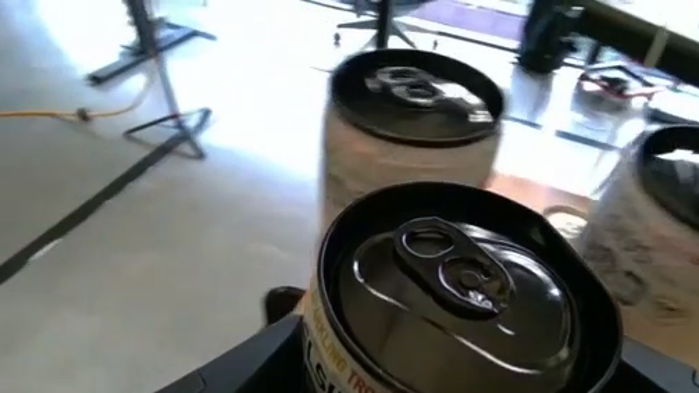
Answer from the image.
Prompt: Is the can at <462, 332> less than 3 in away from the gripper tips or not? Yes or no?
Response: Yes

